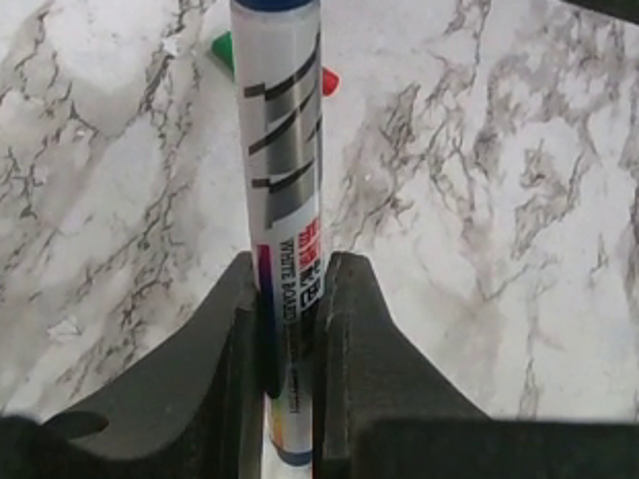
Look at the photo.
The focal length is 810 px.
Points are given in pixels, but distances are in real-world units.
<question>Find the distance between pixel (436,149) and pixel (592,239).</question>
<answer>~115 mm</answer>
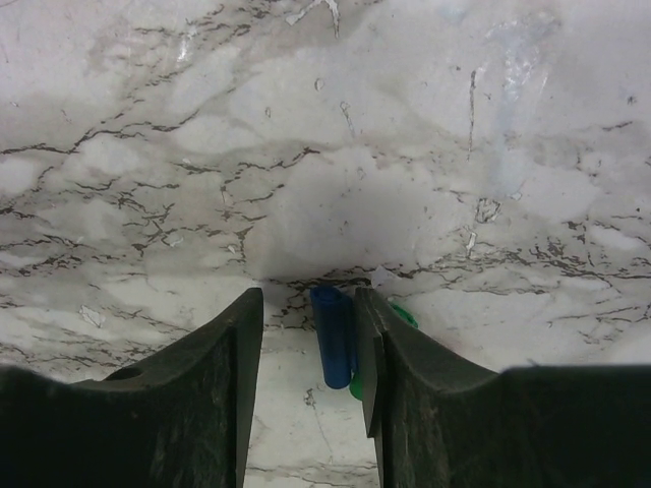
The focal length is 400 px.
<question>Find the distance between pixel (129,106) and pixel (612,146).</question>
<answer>~156 mm</answer>
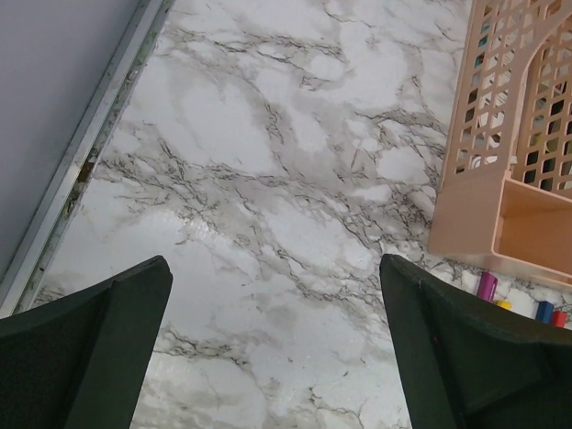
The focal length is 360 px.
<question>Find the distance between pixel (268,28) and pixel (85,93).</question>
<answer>~179 mm</answer>
